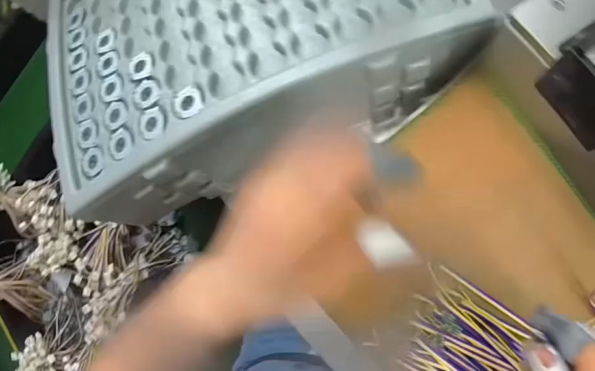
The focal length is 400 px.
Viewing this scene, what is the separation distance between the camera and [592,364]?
0.142 m

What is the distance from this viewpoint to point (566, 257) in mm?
291

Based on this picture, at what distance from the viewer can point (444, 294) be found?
0.307 metres

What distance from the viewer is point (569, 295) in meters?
0.288
